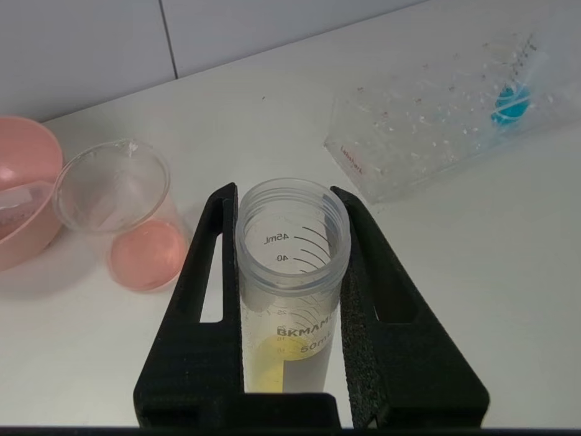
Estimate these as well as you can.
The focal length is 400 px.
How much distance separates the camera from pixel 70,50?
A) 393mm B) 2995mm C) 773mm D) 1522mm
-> A) 393mm
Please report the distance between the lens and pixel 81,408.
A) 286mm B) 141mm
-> A) 286mm
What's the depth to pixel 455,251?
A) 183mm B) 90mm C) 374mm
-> C) 374mm
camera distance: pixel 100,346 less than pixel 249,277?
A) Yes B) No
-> B) No
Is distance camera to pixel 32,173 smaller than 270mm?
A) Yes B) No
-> B) No
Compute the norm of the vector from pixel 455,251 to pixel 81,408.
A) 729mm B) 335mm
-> B) 335mm
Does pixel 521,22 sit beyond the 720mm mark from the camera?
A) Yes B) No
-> B) No
